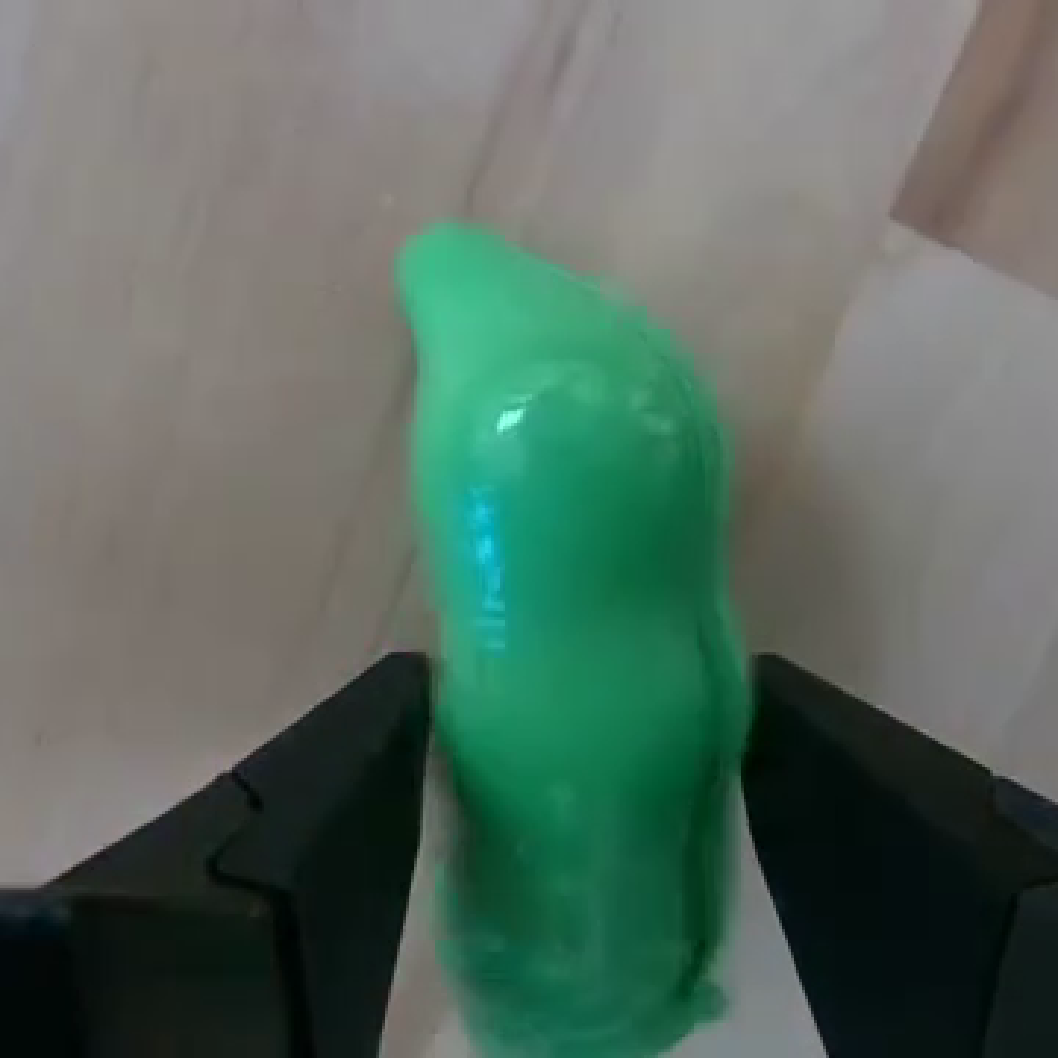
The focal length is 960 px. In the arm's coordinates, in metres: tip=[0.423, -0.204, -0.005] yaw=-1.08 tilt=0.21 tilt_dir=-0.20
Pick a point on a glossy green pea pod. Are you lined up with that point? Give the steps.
Glossy green pea pod: at (595, 706)
Going straight down, the gripper lands at: (600, 702)
Gap right in the picture ≈ -0.006 m
Gap up in the picture ≈ 0.009 m
Picture right, in the arm's axes = (cos(yaw), sin(yaw)) = (cos(-1.08), sin(-1.08)) = (0.471, -0.882)
Picture up, in the arm's axes = (-sin(yaw), cos(yaw)) = (0.882, 0.471)
Move = gap right * picture right + gap up * picture up = -0.006 * (0.471, -0.882) + 0.009 * (0.882, 0.471) = (0.005, 0.010) m
New position = tip + move = (0.423, -0.204) + (0.005, 0.010) = (0.428, -0.194) m
Distance to move = sqrt(0.005^2 + 0.010^2) = 0.011 m
Lined up (within 0.02 m)? 0.011 < 0.02, so yes
